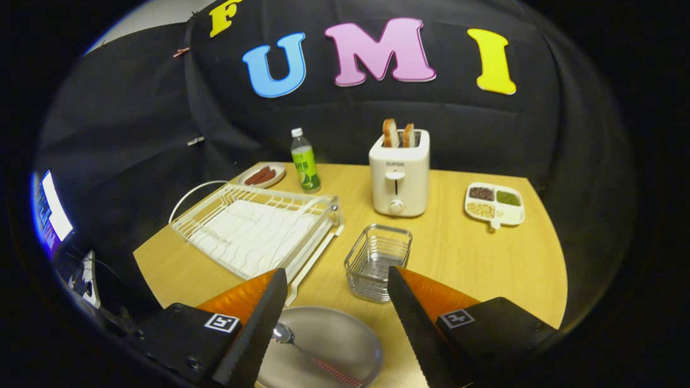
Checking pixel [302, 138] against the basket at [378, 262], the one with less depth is the basket at [378, 262].
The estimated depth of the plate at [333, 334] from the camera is 0.231 m.
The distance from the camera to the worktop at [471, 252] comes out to 0.322 m.
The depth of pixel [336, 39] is 0.520 m.
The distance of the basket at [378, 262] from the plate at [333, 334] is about 0.165 m.
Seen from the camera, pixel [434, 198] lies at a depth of 0.501 m.
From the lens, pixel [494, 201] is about 0.404 m away.
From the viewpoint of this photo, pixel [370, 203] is 0.531 m away.
